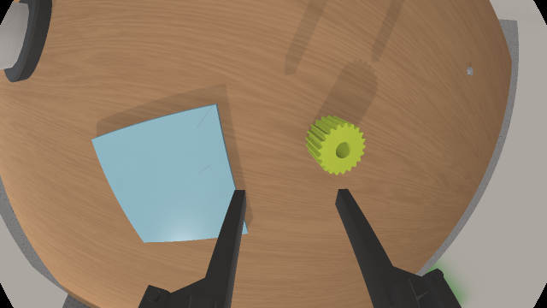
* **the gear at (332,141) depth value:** 101 mm
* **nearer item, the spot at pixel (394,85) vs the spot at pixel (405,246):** the spot at pixel (394,85)
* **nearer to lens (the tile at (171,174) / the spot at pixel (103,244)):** the tile at (171,174)
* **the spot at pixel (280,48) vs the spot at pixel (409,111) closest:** the spot at pixel (280,48)
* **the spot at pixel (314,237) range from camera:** 163 mm
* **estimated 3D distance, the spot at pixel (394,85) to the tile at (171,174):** 173 mm
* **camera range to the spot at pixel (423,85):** 121 mm
